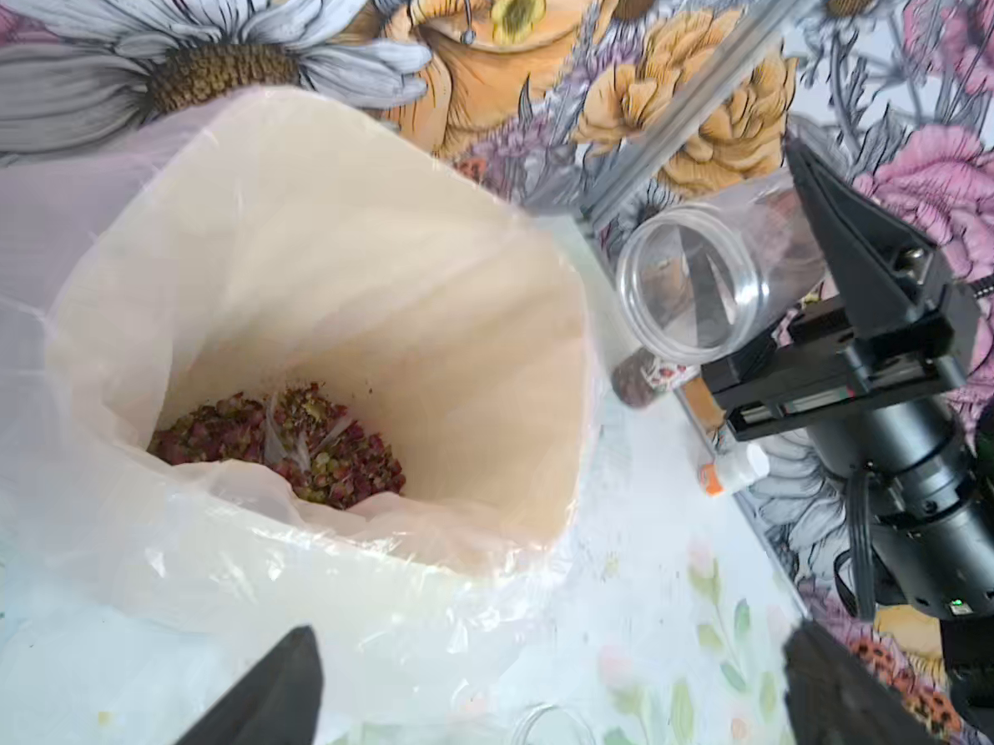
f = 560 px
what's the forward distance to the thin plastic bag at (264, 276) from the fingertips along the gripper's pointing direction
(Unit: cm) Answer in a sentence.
The gripper's remaining advance to be level with the thin plastic bag at (264, 276) is 26.0 cm.
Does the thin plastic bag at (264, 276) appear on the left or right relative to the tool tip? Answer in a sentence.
From the hand's current position, the thin plastic bag at (264, 276) is to the left.
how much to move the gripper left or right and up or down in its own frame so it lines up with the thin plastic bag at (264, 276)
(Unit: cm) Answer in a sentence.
The in-plane displacement from the gripper axis to the thin plastic bag at (264, 276) amounts to 18.1 cm to the left and 3.3 cm down.
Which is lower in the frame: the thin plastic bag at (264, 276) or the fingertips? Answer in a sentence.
The fingertips are lower in the frame.
